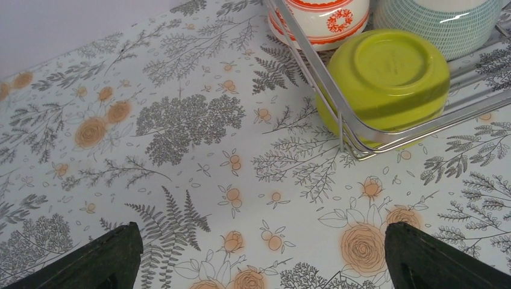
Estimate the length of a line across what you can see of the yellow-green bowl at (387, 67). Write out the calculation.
Real size ≈ 8.8 cm
Edge pixels: (365, 32), (422, 122)
Size in the image = √((422 - 365)² + (122 - 32)²) = 107 px
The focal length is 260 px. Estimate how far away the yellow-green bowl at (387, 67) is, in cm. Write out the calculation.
Depth = focal length · real size / size in the image = 260 · 8.8 / 107 = 21.4 cm
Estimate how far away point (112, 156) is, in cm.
29.8
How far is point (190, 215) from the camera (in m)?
0.258
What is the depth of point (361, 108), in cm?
19.9
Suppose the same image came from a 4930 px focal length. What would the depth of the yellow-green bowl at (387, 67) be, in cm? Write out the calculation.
Depth = focal length · real size / size in the image = 4930 · 8.8 / 107 = 405.5 cm
